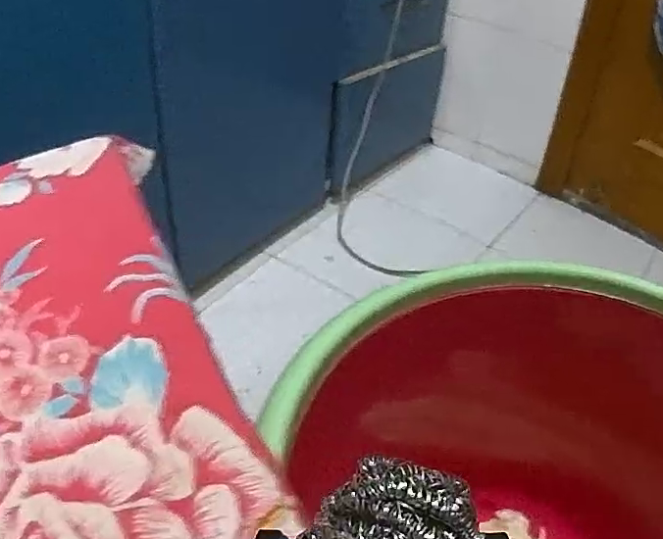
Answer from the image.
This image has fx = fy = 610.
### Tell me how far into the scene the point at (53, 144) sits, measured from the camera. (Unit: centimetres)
About 65.0 cm.

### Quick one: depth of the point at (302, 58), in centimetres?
About 95.6 cm.

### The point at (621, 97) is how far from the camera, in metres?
About 1.121 m.

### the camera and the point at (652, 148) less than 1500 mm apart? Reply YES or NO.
YES.

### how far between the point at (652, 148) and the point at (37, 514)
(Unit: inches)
About 50.4 in.

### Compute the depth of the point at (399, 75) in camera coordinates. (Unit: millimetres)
About 1208 mm.

